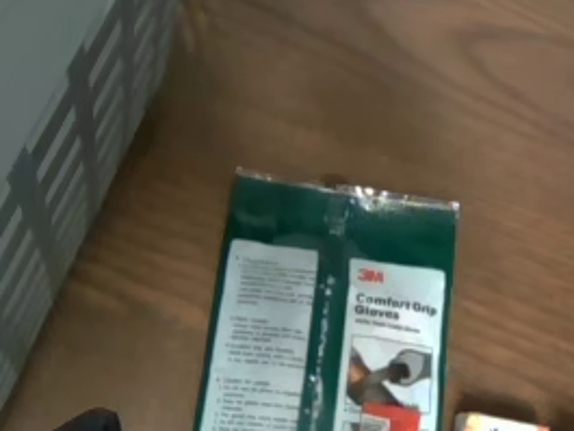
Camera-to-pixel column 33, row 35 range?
212 millimeters.

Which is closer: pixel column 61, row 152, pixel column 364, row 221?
Pixel column 61, row 152.

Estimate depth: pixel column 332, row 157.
456 millimeters.

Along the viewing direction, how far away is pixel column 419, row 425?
391 millimeters.

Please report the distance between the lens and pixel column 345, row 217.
436 millimeters.

